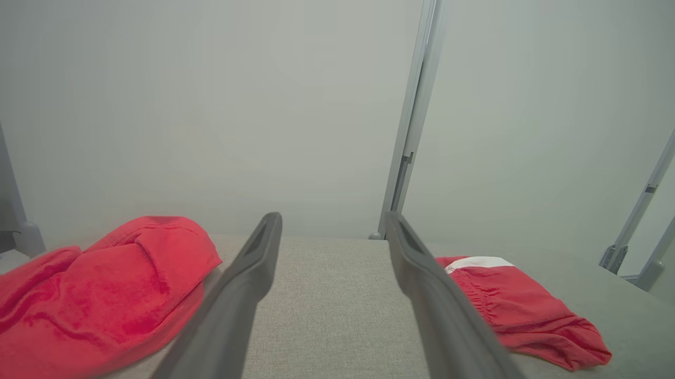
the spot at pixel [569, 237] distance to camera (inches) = 35.5
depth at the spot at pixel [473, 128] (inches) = 28.7
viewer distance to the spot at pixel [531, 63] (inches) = 26.9
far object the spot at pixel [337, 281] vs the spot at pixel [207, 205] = spot at pixel [207, 205]
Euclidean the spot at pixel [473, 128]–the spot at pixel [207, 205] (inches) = 30.0
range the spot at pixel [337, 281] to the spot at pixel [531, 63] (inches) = 31.2
